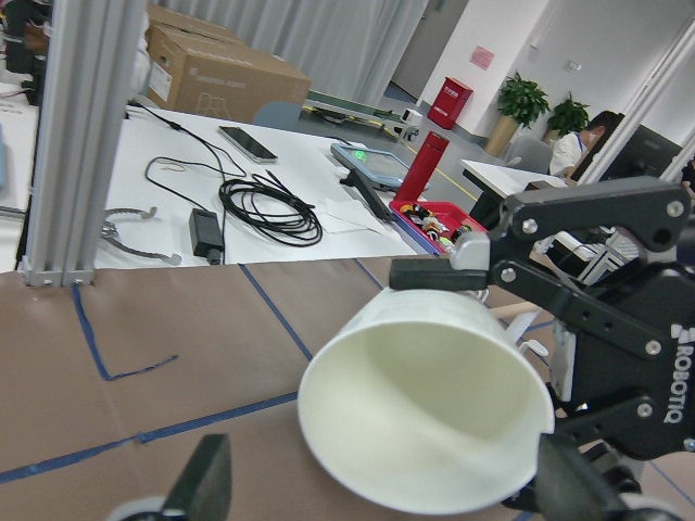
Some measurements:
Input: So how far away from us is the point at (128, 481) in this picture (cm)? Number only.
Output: 42.6
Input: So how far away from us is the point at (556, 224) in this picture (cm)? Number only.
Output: 21.4
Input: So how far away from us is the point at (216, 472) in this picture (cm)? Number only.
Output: 13.0
